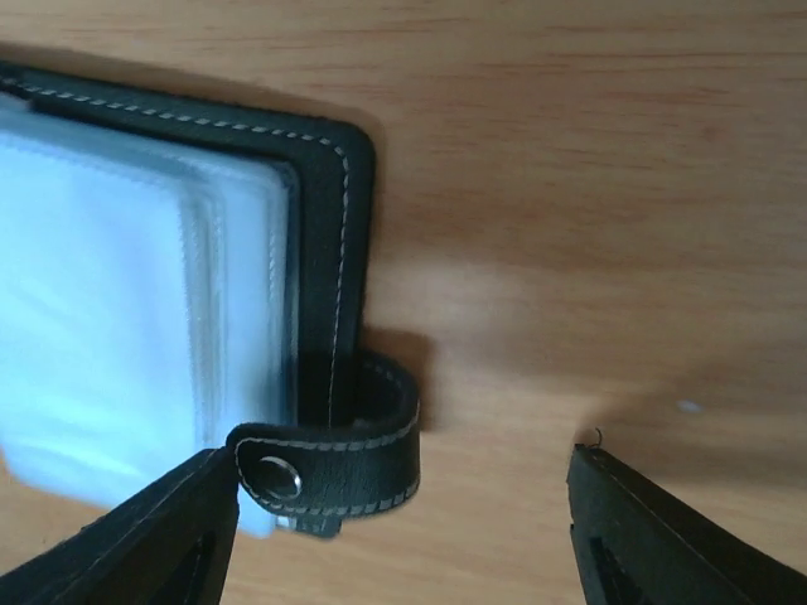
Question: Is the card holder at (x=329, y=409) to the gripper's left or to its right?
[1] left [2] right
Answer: 1

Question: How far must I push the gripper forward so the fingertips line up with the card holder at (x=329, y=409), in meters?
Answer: 0.007 m

